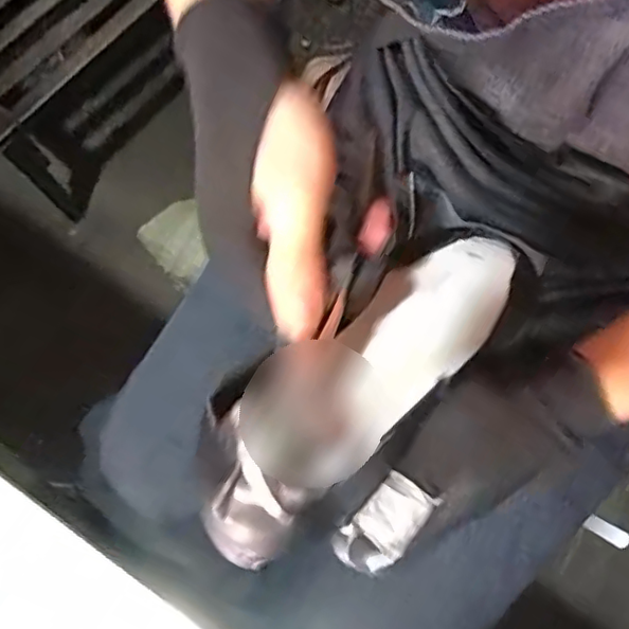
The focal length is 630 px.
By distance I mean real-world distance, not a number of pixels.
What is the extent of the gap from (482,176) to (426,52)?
0.094 m

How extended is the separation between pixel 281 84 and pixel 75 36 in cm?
92.3

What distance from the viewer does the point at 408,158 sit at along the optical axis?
1.483 ft

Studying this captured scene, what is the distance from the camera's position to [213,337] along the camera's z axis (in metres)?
0.417

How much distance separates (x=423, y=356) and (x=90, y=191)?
1.084m

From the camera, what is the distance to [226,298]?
0.420 meters

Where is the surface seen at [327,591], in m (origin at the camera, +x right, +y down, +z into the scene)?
(0.010, 0.165, 0.365)

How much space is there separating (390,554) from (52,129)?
1.170 metres

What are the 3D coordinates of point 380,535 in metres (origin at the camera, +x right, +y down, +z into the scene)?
(0.031, 0.100, 0.275)

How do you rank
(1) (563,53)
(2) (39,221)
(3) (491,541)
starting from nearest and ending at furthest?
(1) (563,53) → (3) (491,541) → (2) (39,221)

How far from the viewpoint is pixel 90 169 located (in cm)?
126.7

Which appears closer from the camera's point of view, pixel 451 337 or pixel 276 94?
pixel 276 94

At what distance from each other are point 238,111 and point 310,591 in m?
0.267

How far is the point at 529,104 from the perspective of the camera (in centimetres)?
30.1

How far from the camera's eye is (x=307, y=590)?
1.208 ft

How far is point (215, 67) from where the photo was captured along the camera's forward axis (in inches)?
10.72

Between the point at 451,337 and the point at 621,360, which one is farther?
the point at 451,337

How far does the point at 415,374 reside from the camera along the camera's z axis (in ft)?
1.017

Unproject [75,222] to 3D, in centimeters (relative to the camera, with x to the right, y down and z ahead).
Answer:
(-43.1, -16.3, 125.9)

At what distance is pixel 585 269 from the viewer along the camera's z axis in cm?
42.8

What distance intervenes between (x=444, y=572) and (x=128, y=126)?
1.142 meters

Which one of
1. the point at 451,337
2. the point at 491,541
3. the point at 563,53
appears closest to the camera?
the point at 563,53

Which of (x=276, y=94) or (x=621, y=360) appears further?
(x=621, y=360)
